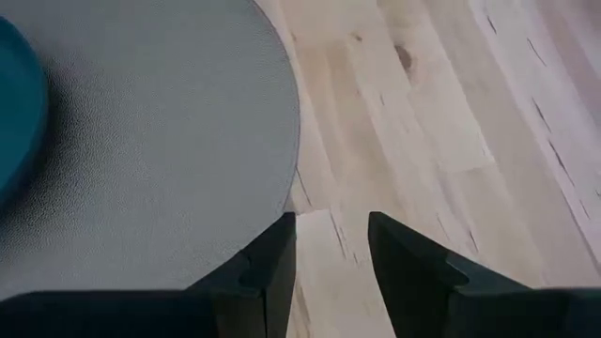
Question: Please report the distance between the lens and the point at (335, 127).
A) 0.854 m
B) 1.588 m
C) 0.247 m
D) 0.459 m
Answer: C

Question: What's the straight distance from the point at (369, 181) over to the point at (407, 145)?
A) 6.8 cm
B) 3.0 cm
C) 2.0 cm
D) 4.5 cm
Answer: D

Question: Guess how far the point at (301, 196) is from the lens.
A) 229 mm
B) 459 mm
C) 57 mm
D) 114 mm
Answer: A

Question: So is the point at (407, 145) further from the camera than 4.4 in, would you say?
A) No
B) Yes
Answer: B

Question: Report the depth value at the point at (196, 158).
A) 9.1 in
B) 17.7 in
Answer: A

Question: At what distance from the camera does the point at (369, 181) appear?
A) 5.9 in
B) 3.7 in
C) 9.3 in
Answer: C

